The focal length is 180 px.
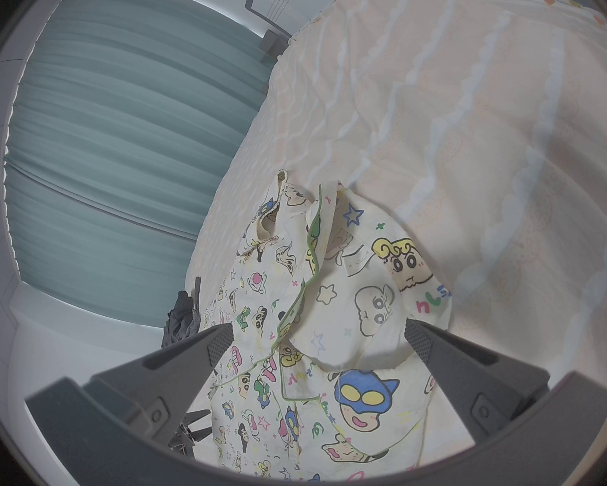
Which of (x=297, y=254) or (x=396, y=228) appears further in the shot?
(x=297, y=254)

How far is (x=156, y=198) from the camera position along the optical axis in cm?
126.4

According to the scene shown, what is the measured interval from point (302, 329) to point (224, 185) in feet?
3.286

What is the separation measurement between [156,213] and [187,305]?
102.0cm

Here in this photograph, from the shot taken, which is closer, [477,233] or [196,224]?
[477,233]

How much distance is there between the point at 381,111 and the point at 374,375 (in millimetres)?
243

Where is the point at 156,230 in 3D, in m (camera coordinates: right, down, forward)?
(-1.331, -0.101, 1.398)

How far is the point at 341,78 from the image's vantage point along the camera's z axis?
222 mm

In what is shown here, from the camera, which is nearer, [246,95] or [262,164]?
[262,164]

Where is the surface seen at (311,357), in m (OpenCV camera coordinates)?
(0.007, 0.112, 0.162)

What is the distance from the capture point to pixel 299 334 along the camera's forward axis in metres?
0.186

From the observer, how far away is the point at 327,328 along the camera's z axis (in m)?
0.157

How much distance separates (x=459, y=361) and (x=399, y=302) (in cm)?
7.0

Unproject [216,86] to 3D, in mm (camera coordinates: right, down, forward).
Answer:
(-650, -1118, 987)

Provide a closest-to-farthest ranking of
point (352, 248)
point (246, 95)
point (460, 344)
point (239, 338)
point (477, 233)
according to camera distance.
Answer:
point (460, 344), point (477, 233), point (352, 248), point (239, 338), point (246, 95)

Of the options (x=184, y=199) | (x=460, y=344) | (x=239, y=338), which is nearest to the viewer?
(x=460, y=344)

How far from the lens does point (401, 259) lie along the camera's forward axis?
0.119 metres

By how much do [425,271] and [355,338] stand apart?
0.236 feet

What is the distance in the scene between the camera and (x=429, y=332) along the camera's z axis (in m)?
0.064

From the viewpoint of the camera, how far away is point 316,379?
0.456ft

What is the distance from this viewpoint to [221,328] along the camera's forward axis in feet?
0.274

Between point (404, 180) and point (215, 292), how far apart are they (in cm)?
56.8

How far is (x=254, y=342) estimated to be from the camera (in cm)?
26.3
